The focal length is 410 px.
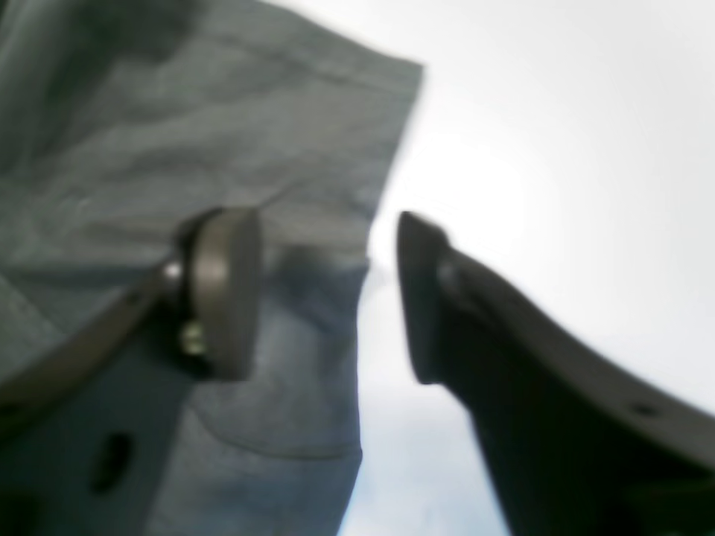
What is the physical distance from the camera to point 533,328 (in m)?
0.073

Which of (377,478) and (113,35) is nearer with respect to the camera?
(113,35)

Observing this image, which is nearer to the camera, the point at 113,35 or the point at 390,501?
the point at 113,35

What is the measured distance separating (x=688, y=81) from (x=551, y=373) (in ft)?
0.594

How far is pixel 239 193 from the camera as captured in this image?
14.7 centimetres

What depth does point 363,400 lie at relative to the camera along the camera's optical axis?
0.569ft

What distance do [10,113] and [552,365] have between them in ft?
0.545

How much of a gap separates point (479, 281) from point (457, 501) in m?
0.149

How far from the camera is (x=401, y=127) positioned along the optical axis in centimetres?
15.4

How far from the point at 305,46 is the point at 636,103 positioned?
0.134 metres

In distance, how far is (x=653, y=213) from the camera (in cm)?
18.7

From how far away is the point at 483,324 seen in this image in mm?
79

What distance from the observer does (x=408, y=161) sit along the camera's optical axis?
0.157m

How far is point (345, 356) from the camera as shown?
166 millimetres

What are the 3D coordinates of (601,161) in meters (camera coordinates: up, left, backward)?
(0.043, -0.098, -0.176)

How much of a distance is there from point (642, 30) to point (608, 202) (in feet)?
0.219

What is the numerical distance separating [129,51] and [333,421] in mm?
155

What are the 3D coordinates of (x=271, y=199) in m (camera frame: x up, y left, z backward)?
(0.025, 0.032, -0.149)

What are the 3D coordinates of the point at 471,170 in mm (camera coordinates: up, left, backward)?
(38, -44, -164)

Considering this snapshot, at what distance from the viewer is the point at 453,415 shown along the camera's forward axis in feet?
0.602
